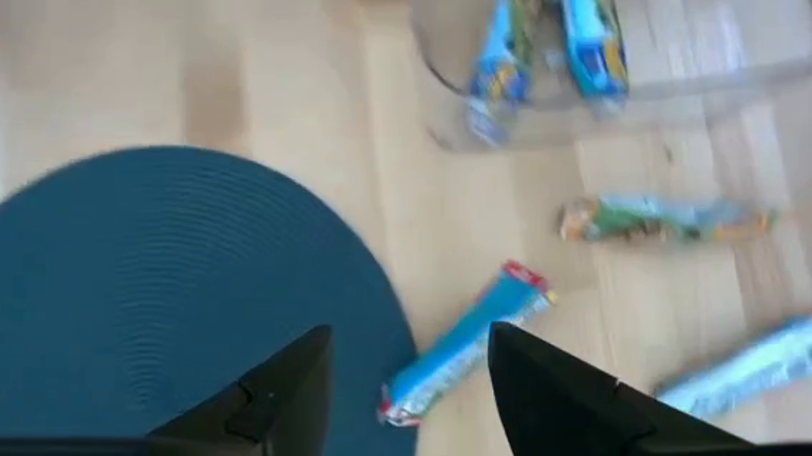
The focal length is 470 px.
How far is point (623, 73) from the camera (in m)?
0.308
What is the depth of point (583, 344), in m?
0.311
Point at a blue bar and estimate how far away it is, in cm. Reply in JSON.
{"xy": [465, 344], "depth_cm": 28.7}
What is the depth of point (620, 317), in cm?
31.1
